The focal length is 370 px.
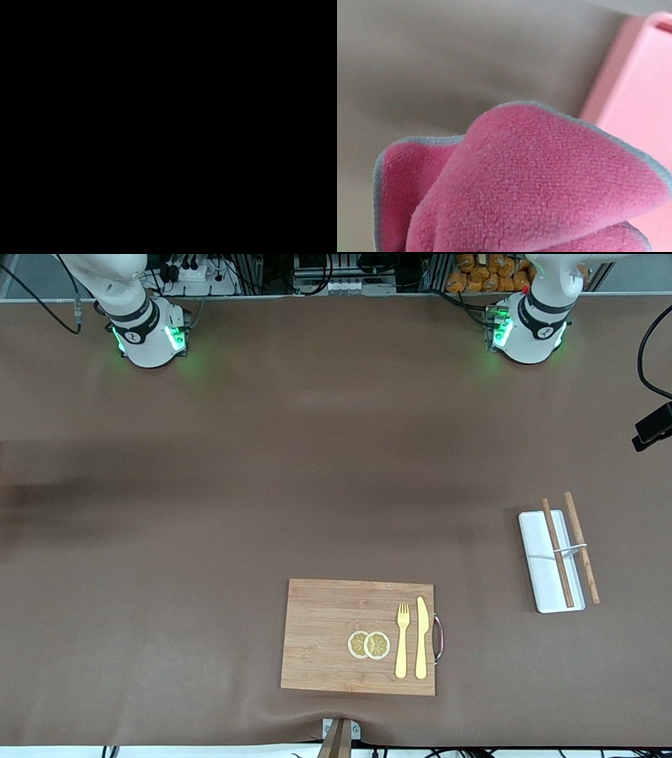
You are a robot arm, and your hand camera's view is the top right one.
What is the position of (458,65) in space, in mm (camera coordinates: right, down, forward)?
(-59, -77, 464)

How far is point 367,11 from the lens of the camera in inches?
17.38

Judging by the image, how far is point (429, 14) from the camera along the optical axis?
0.442 metres

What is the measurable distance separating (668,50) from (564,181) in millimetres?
360

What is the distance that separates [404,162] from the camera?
181 mm

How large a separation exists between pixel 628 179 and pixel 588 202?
0.065ft

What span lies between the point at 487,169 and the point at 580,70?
1.131 ft

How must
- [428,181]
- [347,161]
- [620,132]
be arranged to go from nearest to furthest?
[428,181] < [620,132] < [347,161]

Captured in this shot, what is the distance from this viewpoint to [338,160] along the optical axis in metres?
0.518

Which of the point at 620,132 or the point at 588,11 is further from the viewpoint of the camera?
the point at 620,132

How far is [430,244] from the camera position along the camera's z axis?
5.13 inches

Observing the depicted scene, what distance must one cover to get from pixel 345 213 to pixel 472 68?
308 mm

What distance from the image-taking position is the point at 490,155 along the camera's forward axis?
5.87 inches

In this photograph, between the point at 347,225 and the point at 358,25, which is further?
the point at 347,225

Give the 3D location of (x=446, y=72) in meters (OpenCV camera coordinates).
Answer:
(-0.075, -0.068, 0.468)

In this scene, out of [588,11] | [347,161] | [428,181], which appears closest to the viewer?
[428,181]

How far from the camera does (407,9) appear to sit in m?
0.440

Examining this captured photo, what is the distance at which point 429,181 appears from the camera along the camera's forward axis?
184mm

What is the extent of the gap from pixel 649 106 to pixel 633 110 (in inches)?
0.74

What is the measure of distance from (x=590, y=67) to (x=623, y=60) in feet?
0.275

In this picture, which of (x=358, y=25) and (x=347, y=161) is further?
(x=347, y=161)

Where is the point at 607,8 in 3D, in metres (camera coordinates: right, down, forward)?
(0.117, -0.136, 0.437)

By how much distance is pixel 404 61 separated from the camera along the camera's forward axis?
464mm
